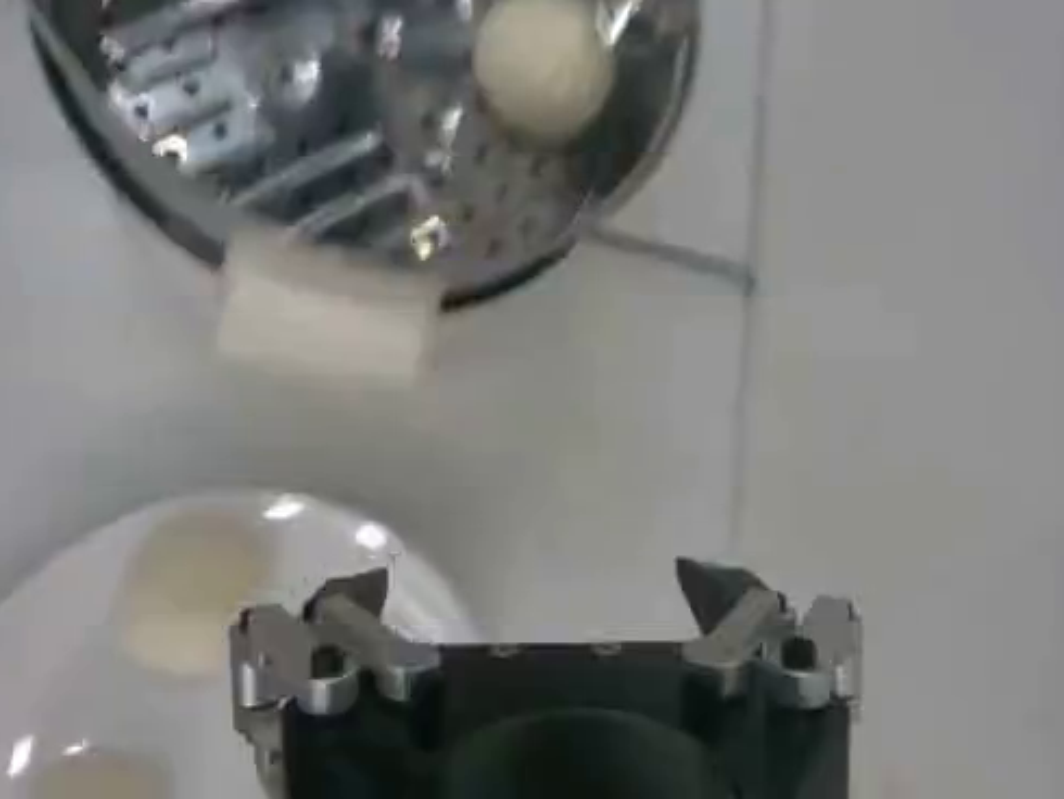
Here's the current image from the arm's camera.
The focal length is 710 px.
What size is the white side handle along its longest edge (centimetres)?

close to 8.3 cm

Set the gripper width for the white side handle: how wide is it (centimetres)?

The white side handle: about 5.4 cm.

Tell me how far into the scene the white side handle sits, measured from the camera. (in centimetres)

Depth: 28.0 cm.

